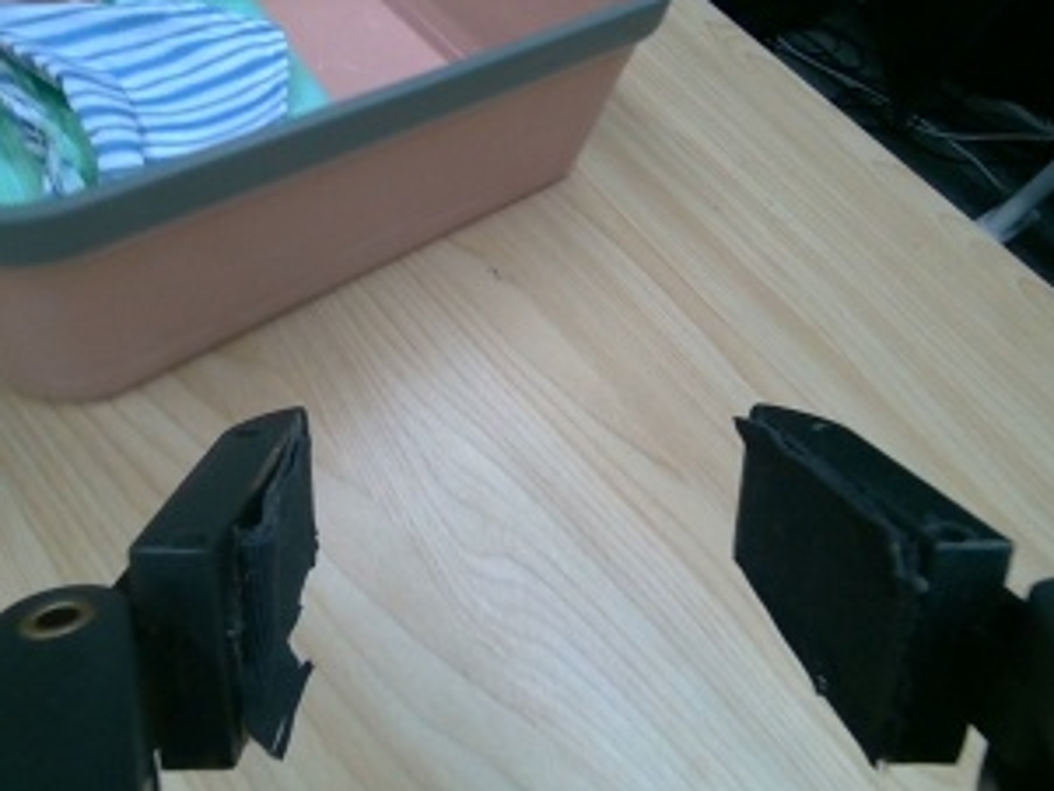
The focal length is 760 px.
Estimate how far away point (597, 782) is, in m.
0.209
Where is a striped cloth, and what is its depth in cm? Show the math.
Location: (166, 68)
Edge pixels: (3, 98), (286, 92)
Size in pixels = sqrt((286 - 3)^2 + (98 - 92)^2) = 283 px
True size ≈ 9.4 cm
Distance = focal length * true size / size in pixels = 760 * 9.4 / 283 = 25.2 cm
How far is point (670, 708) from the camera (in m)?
0.224
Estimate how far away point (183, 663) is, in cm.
6.8
